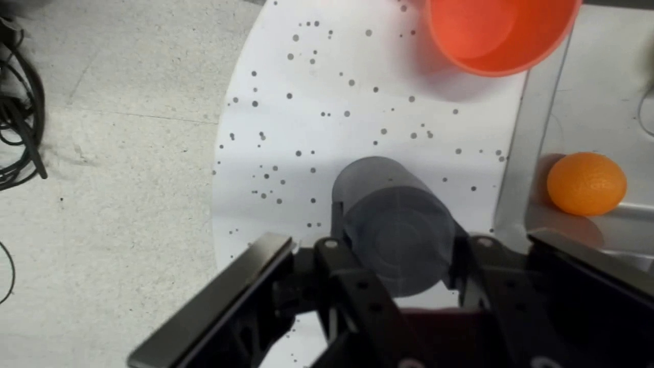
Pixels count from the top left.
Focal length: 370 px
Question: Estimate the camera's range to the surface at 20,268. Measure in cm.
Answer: 91.7 centimeters

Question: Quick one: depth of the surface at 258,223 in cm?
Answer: 21.8 centimeters

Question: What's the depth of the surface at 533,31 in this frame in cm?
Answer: 16.0 centimeters

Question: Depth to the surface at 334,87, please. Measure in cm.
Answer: 19.8 centimeters

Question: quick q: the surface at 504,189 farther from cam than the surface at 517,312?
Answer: Yep

